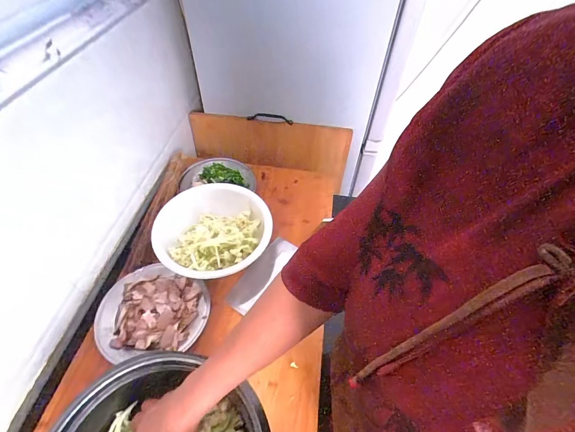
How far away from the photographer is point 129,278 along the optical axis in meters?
0.64

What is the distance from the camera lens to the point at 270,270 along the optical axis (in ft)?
2.29

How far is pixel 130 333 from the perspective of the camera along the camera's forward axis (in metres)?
0.56

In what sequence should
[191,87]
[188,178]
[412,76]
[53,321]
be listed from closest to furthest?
1. [53,321]
2. [188,178]
3. [191,87]
4. [412,76]

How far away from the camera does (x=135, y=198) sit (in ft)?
2.49

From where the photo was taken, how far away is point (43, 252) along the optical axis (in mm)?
585

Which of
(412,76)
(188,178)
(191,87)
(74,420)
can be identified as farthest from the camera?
(412,76)

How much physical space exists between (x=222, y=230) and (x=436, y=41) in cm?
116.5

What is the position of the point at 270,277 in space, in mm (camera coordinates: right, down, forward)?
(-39, 141, 699)

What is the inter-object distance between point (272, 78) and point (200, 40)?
0.22 m

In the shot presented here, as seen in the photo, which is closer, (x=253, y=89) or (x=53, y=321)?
(x=53, y=321)

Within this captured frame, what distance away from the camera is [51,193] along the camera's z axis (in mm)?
589

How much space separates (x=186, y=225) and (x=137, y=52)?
428 millimetres

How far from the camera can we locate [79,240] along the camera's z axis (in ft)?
2.08

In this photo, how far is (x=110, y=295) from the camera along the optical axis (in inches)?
23.88

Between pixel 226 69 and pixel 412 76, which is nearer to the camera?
pixel 226 69

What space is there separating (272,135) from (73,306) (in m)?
0.68

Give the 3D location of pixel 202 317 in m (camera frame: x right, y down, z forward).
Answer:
(-0.167, 0.198, 0.593)

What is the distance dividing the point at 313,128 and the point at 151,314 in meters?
0.66

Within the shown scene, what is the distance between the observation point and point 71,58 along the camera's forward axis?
19.61 inches

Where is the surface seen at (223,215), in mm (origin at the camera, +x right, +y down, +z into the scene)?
(-157, -1, 749)

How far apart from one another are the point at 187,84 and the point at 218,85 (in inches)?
4.51

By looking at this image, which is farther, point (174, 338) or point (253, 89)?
point (253, 89)
